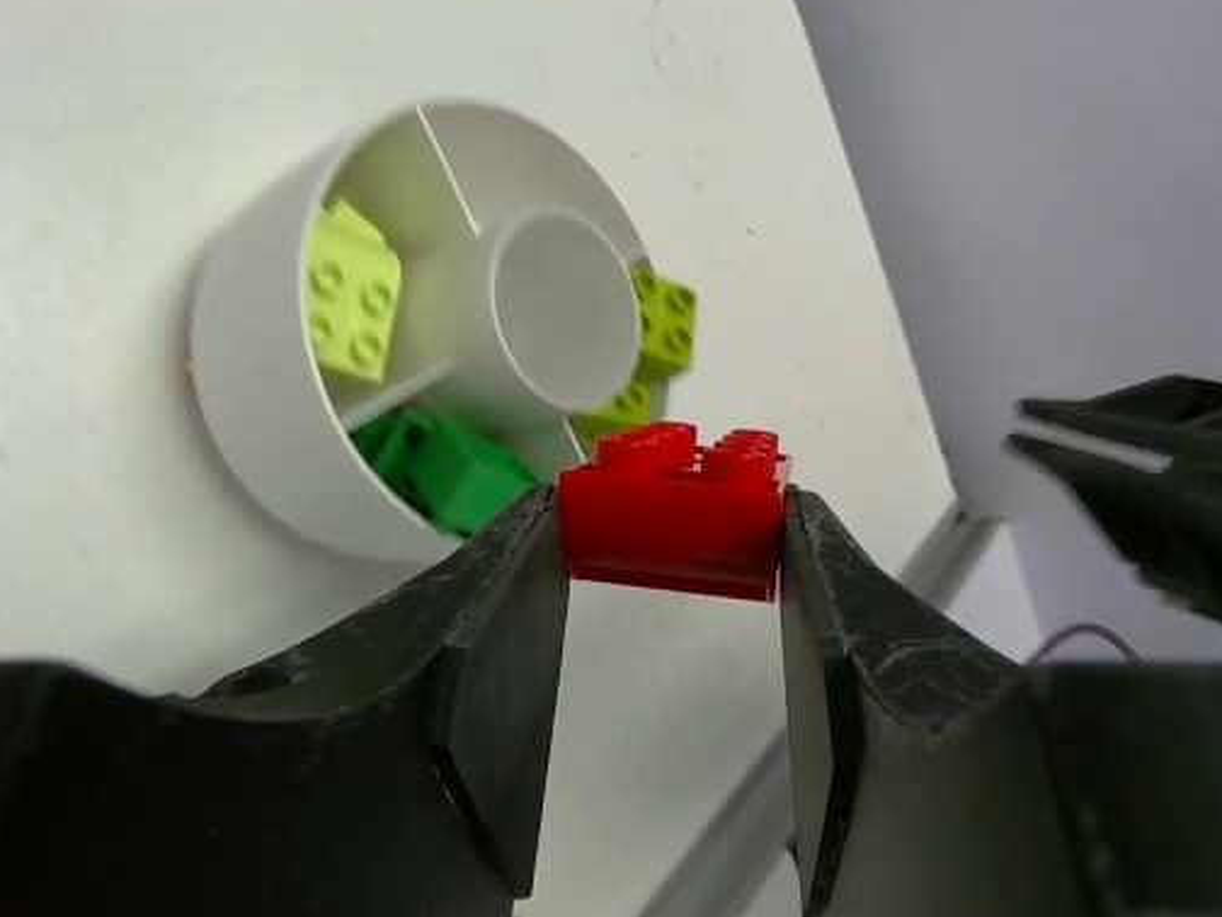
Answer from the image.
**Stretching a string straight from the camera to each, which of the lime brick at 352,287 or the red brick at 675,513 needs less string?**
the red brick

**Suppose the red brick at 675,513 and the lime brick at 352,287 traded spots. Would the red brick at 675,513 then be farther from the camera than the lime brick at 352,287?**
yes

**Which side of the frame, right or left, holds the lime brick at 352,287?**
left

